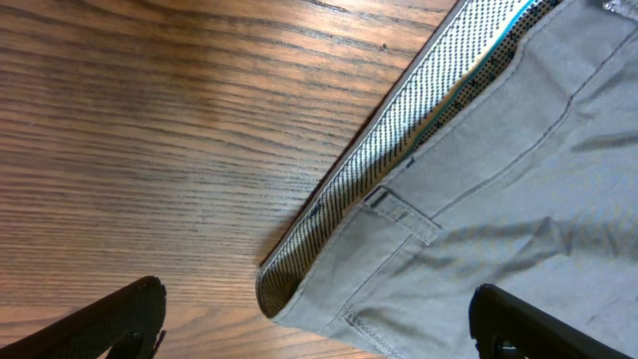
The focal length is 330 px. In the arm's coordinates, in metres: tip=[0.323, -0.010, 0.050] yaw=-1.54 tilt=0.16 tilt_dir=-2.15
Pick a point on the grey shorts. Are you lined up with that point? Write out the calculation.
Grey shorts: pixel (494, 203)
Spot straight below the gripper: (301, 186)
Error right in the image ≈ 0.087 m
Error up in the image ≈ -0.007 m
Image right, in the arm's axes = (cos(yaw), sin(yaw)) = (cos(-1.54), sin(-1.54)) = (0.031, -1.000)
Image up, in the arm's axes = (-sin(yaw), cos(yaw)) = (1.000, 0.031)
Move = error right × image right + error up × image up = 0.087 × (0.031, -1.000) + (-0.007) × (1.000, 0.031) = (-0.004, -0.087) m
Goal = tip + move = (0.323, -0.010) + (-0.004, -0.087) = (0.319, -0.097) m
Length of the move = √((-0.004)² + (-0.087)²) = 0.087 m
Lined up (within 0.02 m)? 0.087 ≥ 0.02, so no
